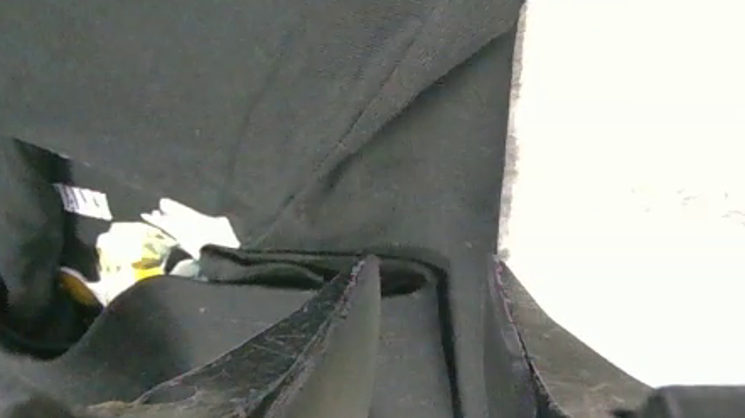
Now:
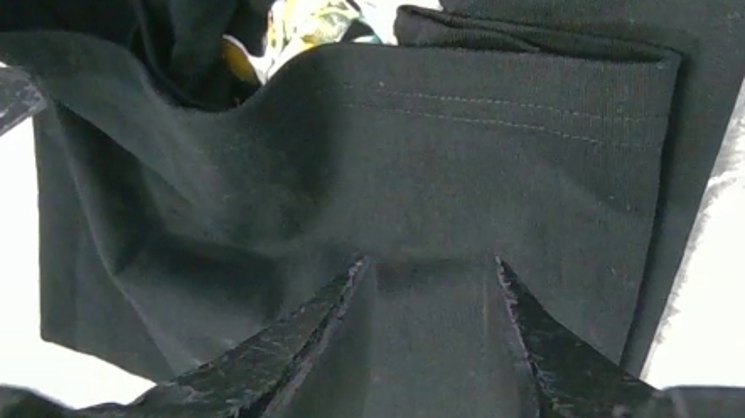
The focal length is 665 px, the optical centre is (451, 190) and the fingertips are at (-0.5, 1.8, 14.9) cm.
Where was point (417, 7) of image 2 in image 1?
[217, 246]
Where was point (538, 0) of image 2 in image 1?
[314, 235]
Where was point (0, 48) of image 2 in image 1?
out of view
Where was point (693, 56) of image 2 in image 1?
[447, 271]
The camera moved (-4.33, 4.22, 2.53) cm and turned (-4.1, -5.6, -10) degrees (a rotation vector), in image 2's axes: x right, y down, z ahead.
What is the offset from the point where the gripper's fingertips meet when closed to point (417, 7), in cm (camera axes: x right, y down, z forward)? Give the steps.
Same point in image 1: (217, 246)
Lens distortion: small
Corrected for the turn = (217, 246) rotated by (4.1, 5.6, 10) degrees = (286, 163)
Shift in y = 163 - 7 = 156 px
Pixels from centre = 163 - 190 = -27 px
Depth = (focal length · move down - pixels from centre · move ahead) / shift = (665 · 4.22 - (-27) · 2.53) / 156 = (2806.3 - (-68.31)) / 156 = 2874.61 / 156 = 18.4 cm
Right of the camera = (x - centre x) · depth / focal length = (417 - 451) · 18.4 / 665 = -0.9 cm
Down from the camera = (y - centre y) · depth / focal length = (7 - 190) · 18.4 / 665 = -5.1 cm
Offset = (right, down, depth) - fingertips = (-0.9, -5.1, 18.4) - (-0.5, 1.8, 14.9) = (-0.4, -6.9, 3.5) cm
Between the fingers? no
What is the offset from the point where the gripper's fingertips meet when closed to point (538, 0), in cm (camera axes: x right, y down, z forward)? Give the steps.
Same point in image 1: (314, 235)
Lens distortion: small
Corrected for the turn = (314, 235) rotated by (4.1, 5.6, 10) degrees = (379, 169)
Shift in y = 169 - 0 = 169 px
Pixels from centre = 169 - 190 = -21 px
Depth = (focal length · move down - pixels from centre · move ahead) / shift = (665 · 4.22 - (-21) · 2.53) / 169 = (2806.3 - (-53.13)) / 169 = 2859.43 / 169 = 16.9 cm
Right of the camera = (x - centre x) · depth / focal length = (538 - 451) · 16.9 / 665 = 2.2 cm
Down from the camera = (y - centre y) · depth / focal length = (0 - 190) · 16.9 / 665 = -4.8 cm
Offset = (right, down, depth) - fingertips = (2.2, -4.8, 16.9) - (-0.5, 1.8, 14.9) = (2.7, -6.6, 2.0) cm
Between the fingers? no
